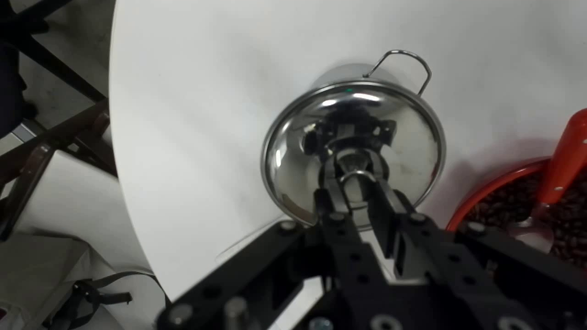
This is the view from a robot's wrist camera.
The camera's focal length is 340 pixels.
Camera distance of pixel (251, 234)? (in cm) 35.5 cm.
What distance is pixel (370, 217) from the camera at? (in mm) Approximately 173 mm.
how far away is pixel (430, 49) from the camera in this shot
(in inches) It's roughly 9.8 in from the lens.
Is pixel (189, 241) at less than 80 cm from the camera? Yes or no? Yes.
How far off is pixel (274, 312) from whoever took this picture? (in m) The depth is 0.111 m.
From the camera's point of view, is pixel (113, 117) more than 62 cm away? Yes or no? No.
